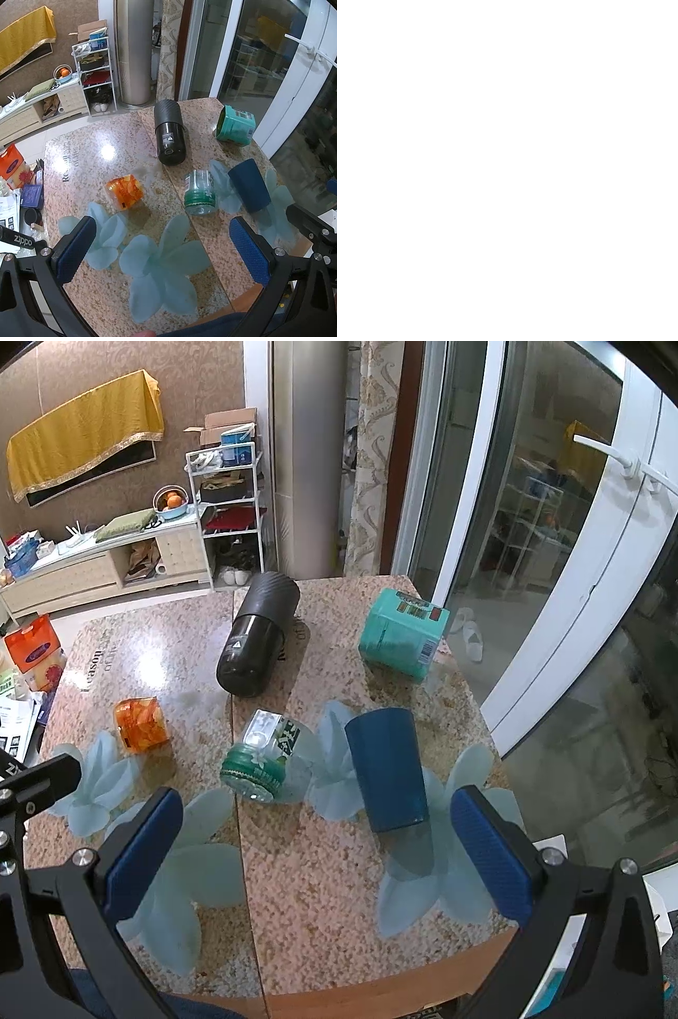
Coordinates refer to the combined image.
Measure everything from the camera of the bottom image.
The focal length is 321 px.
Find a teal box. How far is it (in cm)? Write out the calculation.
Location: (403, 634)
Opposite edges: (366, 618), (437, 648)
Size in the image = √((437 − 366)² + (648 − 618)²) = 77 px
Real size ≈ 9.3 cm
Distance = focal length × real size / size in the image = 321 × 9.3 / 77 = 38.8 cm
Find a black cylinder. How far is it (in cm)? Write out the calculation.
Location: (257, 634)
Opposite edges: (232, 625), (285, 644)
Size in the image = √((285 − 232)² + (644 − 625)²) = 56 px
Real size ≈ 7.4 cm
Distance = focal length × real size / size in the image = 321 × 7.4 / 56 = 42.4 cm
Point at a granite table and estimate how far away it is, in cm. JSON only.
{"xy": [315, 889], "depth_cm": 28.5}
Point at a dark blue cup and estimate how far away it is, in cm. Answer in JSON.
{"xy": [386, 770], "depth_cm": 30.4}
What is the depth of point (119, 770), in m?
0.349
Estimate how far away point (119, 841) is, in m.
0.075
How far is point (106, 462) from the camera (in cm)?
121.2
